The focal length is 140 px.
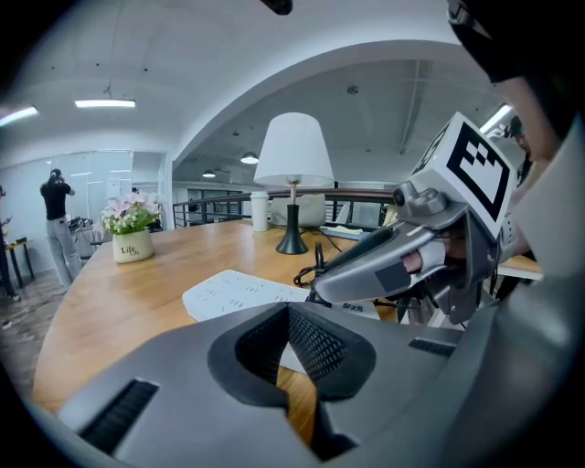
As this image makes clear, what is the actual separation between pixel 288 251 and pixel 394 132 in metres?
4.521

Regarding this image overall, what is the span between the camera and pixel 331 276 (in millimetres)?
107

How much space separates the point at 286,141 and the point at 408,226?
0.283m

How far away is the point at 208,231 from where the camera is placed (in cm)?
62.2

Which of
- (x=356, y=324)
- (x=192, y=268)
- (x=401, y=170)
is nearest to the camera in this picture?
(x=356, y=324)

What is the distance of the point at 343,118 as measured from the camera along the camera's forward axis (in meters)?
2.519

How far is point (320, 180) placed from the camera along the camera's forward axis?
1.201 ft

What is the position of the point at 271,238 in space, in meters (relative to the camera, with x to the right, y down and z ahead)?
(-0.072, 0.015, 0.538)

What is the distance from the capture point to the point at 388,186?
4566mm

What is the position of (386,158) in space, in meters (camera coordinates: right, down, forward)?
(3.352, -2.653, 3.898)

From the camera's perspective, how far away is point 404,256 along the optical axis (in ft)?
0.253

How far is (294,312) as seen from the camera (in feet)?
0.300

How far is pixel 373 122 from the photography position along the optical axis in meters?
2.443

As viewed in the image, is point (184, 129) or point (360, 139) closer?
point (184, 129)

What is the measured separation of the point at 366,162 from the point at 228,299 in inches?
227.15

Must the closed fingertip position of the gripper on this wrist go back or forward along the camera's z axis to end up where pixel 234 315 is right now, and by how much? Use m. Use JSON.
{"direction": "back", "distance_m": 0.033}

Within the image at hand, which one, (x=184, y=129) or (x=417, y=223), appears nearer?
(x=417, y=223)

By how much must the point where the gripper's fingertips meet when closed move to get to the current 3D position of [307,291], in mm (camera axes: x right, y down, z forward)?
(14, 19, 56)

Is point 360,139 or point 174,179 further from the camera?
point 174,179

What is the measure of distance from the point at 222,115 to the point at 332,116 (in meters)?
2.426

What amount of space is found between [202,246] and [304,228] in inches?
18.71

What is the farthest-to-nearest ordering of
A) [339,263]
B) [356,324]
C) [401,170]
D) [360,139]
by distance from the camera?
1. [401,170]
2. [360,139]
3. [339,263]
4. [356,324]

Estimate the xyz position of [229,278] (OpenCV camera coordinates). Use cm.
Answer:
(-8.8, 6.5, 18.8)

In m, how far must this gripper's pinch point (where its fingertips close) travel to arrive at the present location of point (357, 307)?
0.074

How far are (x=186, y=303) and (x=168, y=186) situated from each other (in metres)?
4.192

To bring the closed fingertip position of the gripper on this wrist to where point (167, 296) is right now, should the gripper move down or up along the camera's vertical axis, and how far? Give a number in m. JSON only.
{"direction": "down", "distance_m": 0.046}

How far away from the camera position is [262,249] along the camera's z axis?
1.308ft
